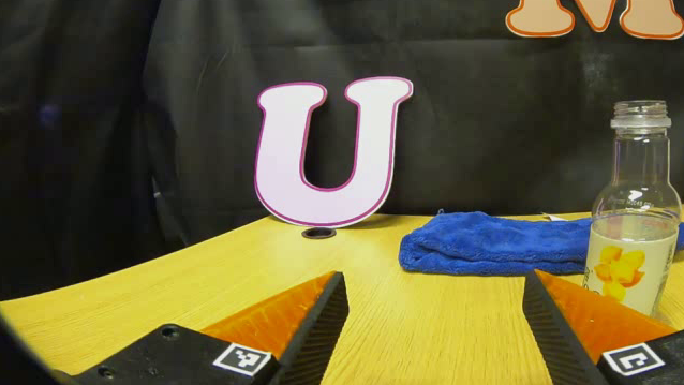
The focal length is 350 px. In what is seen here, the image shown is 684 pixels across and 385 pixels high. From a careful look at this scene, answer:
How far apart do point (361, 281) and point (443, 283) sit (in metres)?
0.09

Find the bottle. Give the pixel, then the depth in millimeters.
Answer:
(635, 213), 160 millimeters

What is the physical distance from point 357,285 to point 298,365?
0.920 ft

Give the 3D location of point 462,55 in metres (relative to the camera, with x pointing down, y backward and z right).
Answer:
(-0.282, -0.547, 0.212)

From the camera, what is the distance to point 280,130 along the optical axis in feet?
2.22

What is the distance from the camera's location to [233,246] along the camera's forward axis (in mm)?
524

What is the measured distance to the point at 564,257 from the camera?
312 millimetres

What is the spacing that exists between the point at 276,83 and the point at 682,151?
866 millimetres

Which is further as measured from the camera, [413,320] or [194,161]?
[194,161]

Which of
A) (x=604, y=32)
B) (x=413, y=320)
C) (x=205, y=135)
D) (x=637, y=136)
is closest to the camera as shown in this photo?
(x=637, y=136)

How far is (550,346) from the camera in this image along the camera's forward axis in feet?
0.31

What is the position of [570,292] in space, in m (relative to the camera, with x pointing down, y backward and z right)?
(0.050, -0.108, 0.083)

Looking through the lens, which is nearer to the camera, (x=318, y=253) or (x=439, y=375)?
(x=439, y=375)

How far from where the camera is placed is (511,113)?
541mm

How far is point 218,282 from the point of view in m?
0.39

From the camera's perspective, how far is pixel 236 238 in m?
0.56

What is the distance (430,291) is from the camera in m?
0.34

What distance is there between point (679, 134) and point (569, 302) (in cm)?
61.8
